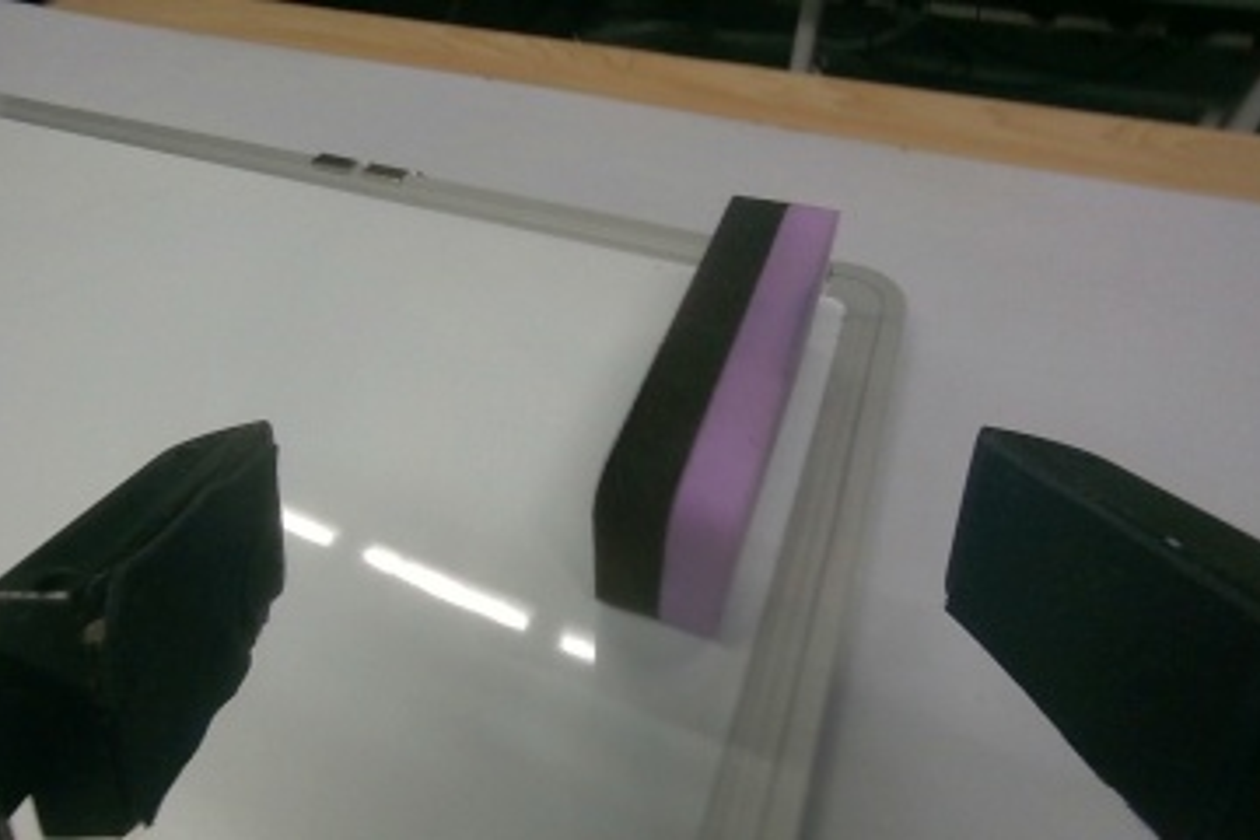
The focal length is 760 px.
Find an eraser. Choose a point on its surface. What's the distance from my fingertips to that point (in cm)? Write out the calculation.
Where the fingertips would meet: at (597, 464), depth ≈ 11.2 cm
Eraser: at (719, 407), depth ≈ 15.3 cm
Ahead = object depth - fingertip depth = 15.3 - 11.2 = 4.1 cm
Right of the fingertips ≈ 2.8 cm
Down from the fingertips ≈ -0.9 cm
Distance = √(ahead² + right² + down²) = √(4.1² + 2.8² + (-0.9)²) = 5.0 cm
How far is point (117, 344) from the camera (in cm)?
25.5
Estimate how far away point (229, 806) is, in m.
0.159
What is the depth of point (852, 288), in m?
0.246
